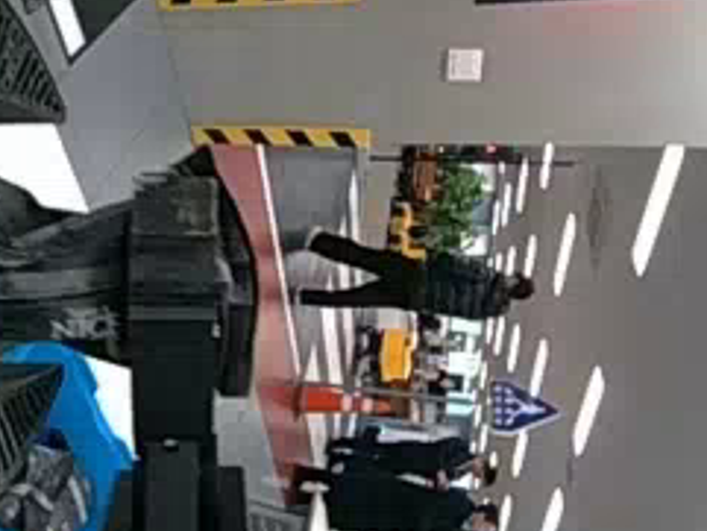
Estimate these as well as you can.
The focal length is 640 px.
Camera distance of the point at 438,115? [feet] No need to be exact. 8 ft.
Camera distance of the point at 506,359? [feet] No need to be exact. 23 ft.
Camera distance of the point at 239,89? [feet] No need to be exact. 8 ft.
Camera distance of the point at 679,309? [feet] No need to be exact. 13 ft.
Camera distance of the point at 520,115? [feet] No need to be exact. 8 ft.
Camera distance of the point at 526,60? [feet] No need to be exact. 8 ft.
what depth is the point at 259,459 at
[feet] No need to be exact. I'd say 13 ft.
